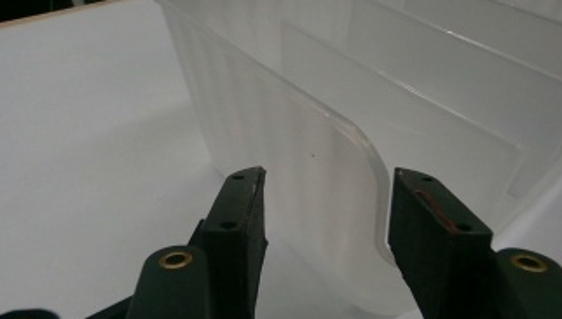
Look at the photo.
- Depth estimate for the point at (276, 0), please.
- 0.208 meters
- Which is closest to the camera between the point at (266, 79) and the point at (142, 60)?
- the point at (266, 79)
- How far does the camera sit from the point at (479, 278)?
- 0.070 meters
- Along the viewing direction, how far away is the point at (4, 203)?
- 0.186 meters
